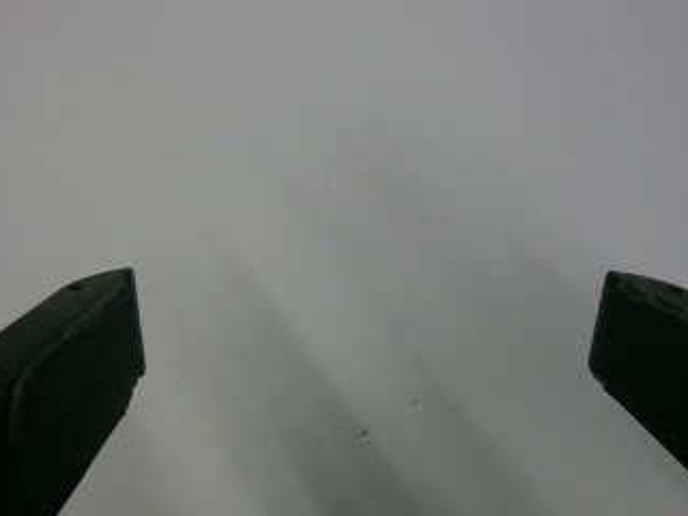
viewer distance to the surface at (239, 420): 13.9 centimeters
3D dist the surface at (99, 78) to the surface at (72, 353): 18.3 centimeters
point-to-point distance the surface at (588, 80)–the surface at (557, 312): 9.9 centimeters
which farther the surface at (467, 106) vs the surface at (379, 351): The surface at (467, 106)
